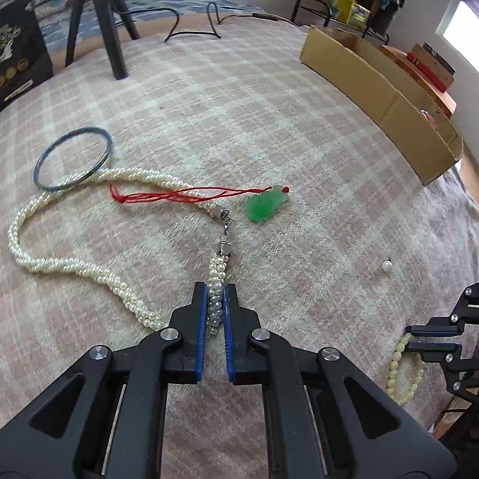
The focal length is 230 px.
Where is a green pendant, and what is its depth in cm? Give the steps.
Location: (266, 206)
Edge pixels: (263, 192), (272, 214)
Size in the image = √((272 − 263)² + (214 − 192)²) = 24 px
Real size ≈ 1.6 cm
Distance from the camera = focal length × real size ÷ size in the image = 230 × 1.6 ÷ 24 = 15.3 cm
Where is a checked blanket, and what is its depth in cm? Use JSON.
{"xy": [249, 110], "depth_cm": 18.0}
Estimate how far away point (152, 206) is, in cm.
13.7
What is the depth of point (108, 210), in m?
0.133
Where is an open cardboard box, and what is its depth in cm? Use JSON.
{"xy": [377, 88], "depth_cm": 17.1}
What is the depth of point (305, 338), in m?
0.115
